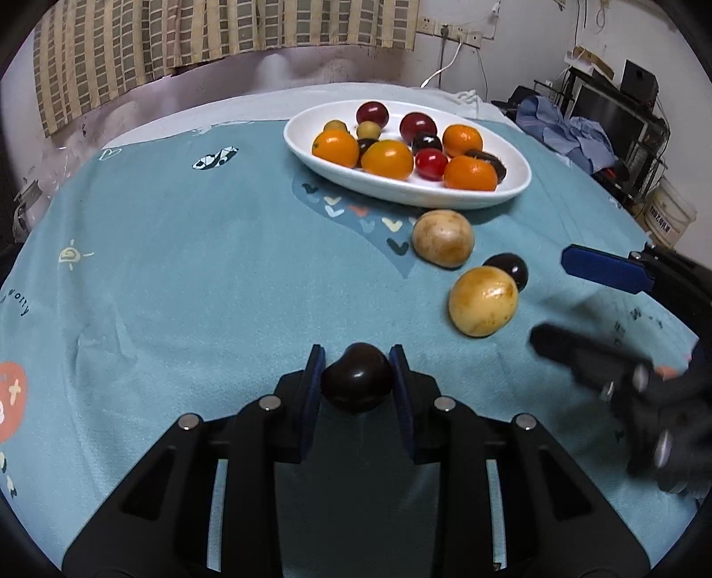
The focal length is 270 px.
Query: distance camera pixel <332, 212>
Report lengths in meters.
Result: ~0.193 m
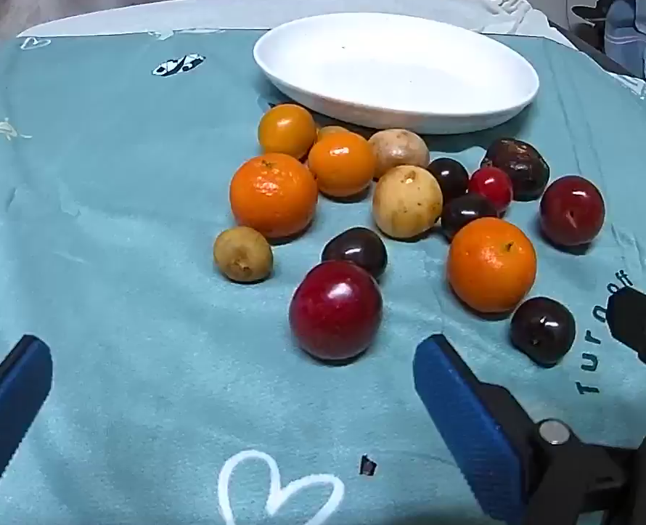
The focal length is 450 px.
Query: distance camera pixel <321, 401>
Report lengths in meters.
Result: ~0.172 m
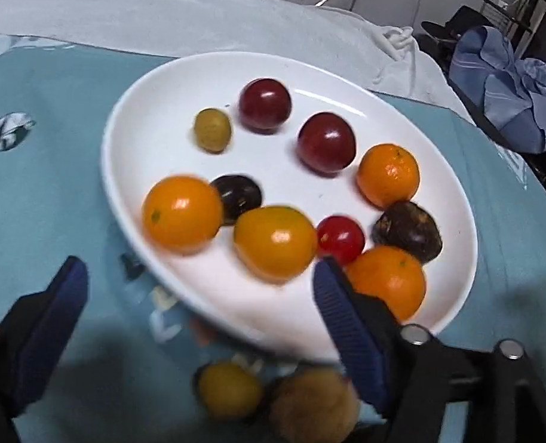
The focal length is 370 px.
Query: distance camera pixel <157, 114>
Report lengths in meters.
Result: ~0.225 m
